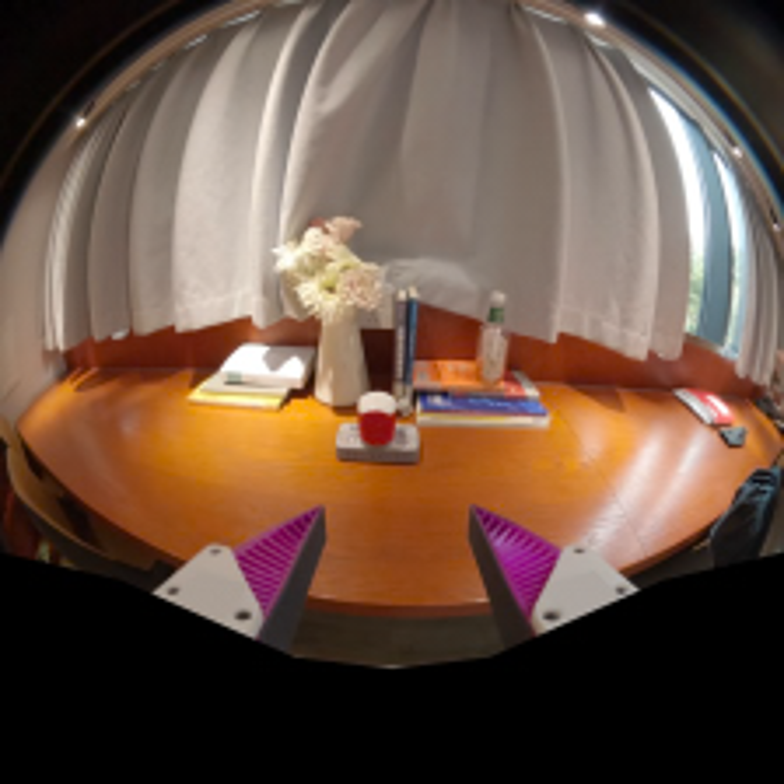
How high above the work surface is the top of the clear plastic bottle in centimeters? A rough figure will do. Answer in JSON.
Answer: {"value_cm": 24}
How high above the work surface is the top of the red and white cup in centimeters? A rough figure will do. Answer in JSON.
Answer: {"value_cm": 11}
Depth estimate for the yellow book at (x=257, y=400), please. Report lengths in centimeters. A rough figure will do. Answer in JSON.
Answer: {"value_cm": 65}
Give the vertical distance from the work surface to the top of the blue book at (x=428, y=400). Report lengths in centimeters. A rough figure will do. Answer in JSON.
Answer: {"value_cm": 3}
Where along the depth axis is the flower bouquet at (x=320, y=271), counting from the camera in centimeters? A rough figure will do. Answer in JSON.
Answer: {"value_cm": 52}
